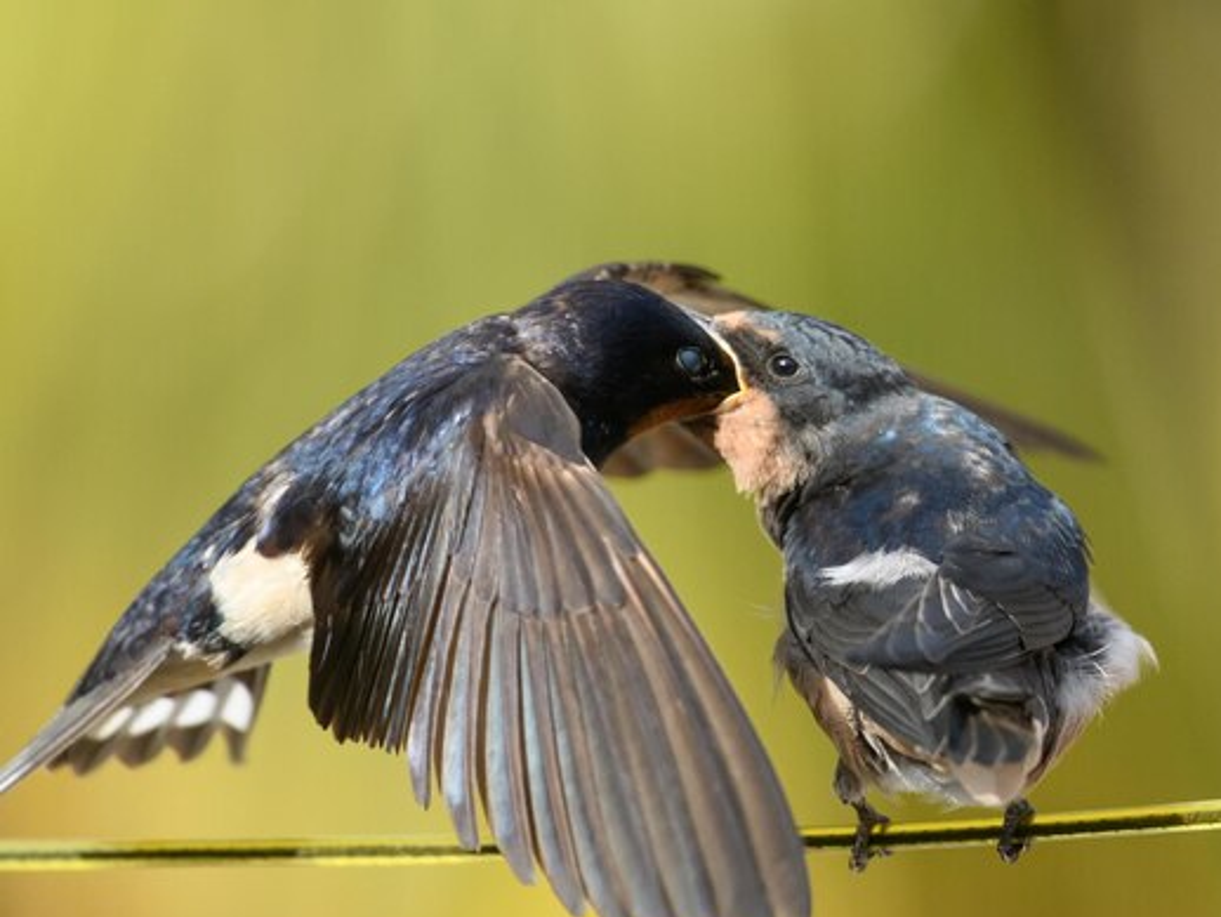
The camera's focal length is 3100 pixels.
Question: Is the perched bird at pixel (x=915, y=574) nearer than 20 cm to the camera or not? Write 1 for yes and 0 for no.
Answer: 0

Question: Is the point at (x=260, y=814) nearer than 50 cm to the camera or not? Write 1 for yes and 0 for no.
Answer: 0

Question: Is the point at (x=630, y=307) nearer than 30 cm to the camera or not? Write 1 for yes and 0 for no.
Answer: 0

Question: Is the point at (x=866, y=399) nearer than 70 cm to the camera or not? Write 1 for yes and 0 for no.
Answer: 1

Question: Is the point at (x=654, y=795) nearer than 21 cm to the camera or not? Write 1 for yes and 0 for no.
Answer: 0

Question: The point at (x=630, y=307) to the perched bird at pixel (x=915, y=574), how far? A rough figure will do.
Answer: Roughly 7 cm.

